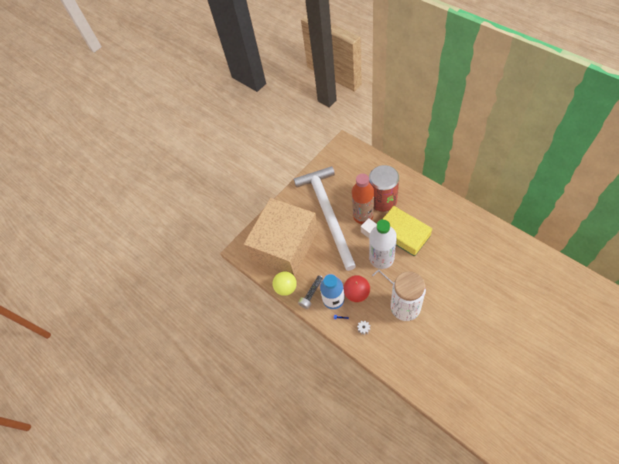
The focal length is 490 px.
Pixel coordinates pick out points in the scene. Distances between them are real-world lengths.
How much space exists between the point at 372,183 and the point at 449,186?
1.547 feet

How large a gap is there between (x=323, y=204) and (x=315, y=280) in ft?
0.70

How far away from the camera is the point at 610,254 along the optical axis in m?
1.30

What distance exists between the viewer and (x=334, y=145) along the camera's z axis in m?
1.40

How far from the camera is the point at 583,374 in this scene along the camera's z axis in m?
1.03

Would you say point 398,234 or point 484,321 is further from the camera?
point 398,234

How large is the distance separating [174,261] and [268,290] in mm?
1190

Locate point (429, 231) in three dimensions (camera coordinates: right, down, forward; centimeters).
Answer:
(29.3, -0.1, 119.1)

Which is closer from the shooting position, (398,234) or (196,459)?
(398,234)

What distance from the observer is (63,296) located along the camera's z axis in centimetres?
223.7

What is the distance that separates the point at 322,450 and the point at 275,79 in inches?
77.07

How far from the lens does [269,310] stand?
82.62 inches

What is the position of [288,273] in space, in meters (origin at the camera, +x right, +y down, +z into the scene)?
(-0.051, 0.098, 1.163)

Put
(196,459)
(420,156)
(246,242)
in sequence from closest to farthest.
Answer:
(246,242) < (420,156) < (196,459)

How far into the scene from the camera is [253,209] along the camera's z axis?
7.749ft

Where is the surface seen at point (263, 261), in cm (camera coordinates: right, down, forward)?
(-11.4, 7.4, 121.5)

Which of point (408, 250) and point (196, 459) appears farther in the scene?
point (196, 459)

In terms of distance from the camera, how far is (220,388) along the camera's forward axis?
195.7cm

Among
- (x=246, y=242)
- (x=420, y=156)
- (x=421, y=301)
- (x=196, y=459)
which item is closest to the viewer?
(x=421, y=301)

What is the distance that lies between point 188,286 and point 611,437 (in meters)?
1.68

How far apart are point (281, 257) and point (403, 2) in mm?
665

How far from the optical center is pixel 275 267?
1.21 meters

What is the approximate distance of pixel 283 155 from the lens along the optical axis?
8.231 feet
